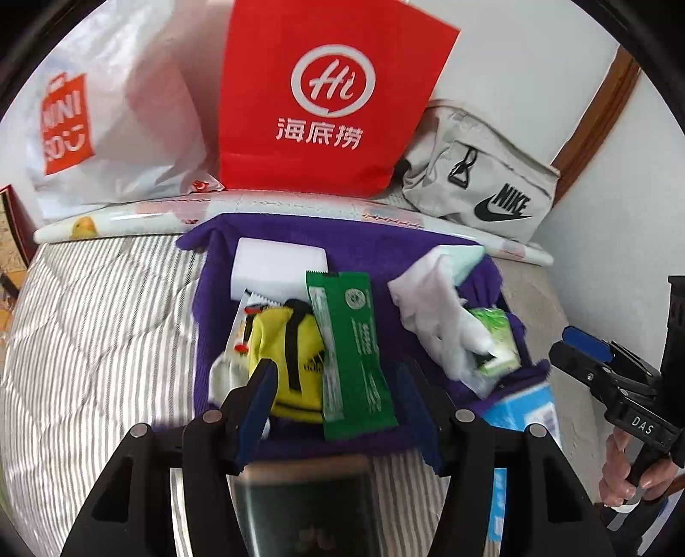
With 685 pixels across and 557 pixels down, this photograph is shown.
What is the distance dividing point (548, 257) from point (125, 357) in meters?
0.70

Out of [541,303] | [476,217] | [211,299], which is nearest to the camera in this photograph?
[211,299]

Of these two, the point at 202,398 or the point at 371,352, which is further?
the point at 371,352

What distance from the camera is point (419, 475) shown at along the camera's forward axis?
0.19 meters

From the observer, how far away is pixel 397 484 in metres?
0.18

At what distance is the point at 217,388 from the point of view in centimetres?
15.0

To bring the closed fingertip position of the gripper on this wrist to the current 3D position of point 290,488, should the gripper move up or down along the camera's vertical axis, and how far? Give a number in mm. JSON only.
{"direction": "down", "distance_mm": 66}

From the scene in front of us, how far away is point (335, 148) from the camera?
271 mm

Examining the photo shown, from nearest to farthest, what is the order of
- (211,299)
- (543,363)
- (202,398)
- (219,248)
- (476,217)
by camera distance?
(202,398), (211,299), (219,248), (543,363), (476,217)

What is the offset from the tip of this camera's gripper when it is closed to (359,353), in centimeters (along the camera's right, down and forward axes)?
(1.6, 0.6, 6.0)

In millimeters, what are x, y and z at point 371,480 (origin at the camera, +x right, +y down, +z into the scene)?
(20, 108, 127)

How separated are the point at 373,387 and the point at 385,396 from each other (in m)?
0.01

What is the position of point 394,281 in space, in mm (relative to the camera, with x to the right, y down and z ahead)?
(59, -17, 274)

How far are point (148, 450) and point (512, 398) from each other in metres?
0.25

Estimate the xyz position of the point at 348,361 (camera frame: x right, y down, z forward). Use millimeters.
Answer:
(8, 46, 184)

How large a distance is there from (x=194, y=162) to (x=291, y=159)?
0.12 metres

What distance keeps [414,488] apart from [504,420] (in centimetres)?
9.9

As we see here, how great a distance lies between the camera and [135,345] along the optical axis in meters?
0.17

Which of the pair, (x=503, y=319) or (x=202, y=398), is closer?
(x=202, y=398)

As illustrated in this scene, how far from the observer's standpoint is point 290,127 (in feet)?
0.79

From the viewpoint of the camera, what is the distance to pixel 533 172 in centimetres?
32.1

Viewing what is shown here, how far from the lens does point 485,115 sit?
264 millimetres

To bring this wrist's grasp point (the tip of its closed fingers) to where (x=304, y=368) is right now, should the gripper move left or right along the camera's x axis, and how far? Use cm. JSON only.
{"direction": "left", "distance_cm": 2.3}

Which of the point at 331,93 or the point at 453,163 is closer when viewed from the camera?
the point at 331,93

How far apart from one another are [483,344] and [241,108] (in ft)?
1.05

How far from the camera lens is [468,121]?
268 millimetres

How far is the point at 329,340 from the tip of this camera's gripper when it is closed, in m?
0.06
